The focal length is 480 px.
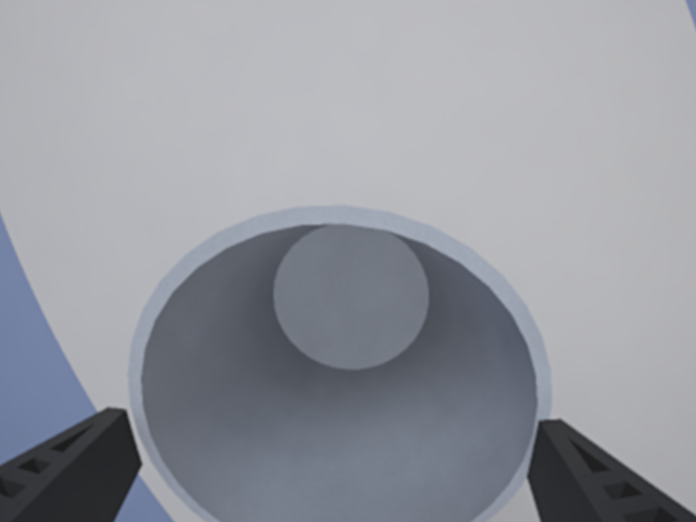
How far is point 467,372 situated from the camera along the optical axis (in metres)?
0.119

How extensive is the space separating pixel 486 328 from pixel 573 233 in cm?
7.3

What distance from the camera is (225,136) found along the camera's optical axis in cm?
15.1

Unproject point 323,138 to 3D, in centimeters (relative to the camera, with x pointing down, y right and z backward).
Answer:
(-3.9, -0.8, -15.0)

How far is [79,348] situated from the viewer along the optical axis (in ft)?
0.571

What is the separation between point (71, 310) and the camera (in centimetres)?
17.0

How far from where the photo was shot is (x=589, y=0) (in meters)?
0.132

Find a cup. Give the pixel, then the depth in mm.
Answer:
(339, 386), 155 mm

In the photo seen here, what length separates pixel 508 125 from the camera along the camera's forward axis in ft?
0.477

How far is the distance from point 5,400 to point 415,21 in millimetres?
244

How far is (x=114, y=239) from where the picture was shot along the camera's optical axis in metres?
0.162

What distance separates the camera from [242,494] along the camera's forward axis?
0.338 ft

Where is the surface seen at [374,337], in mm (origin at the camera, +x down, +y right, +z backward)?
(26, 9, -161)
